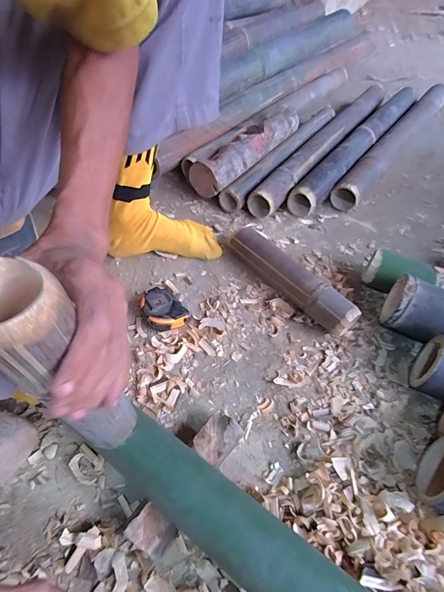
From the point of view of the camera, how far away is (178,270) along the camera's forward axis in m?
0.593

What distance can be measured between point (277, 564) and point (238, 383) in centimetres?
23.2

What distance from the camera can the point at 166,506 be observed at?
0.304 m

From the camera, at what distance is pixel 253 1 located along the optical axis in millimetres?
1126

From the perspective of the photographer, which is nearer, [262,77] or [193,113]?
[193,113]

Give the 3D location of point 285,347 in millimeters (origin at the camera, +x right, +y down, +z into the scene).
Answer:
(97, 83, 514)

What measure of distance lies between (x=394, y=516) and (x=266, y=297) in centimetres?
34.5

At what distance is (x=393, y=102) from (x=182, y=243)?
0.803 m

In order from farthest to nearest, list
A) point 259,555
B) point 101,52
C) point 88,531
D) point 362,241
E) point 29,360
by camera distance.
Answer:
point 362,241, point 88,531, point 101,52, point 259,555, point 29,360

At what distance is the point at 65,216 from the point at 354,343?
44.4 centimetres

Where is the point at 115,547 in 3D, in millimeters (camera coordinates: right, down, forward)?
(-116, 274, 336)

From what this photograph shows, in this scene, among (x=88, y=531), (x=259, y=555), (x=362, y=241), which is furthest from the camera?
(x=362, y=241)

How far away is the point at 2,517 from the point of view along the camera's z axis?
1.137ft

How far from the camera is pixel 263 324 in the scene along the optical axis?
0.536 meters

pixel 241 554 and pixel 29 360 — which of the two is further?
pixel 241 554

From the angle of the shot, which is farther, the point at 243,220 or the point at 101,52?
the point at 243,220

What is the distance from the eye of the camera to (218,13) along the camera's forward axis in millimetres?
442

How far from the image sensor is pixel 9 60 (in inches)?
13.92

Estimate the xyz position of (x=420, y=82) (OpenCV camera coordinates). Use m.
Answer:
(0.704, -0.750, 1.271)

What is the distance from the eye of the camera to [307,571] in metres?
0.264

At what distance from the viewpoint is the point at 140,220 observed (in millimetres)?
548

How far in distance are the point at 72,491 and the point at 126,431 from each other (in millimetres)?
130

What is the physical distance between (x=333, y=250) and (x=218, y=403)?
0.378 meters
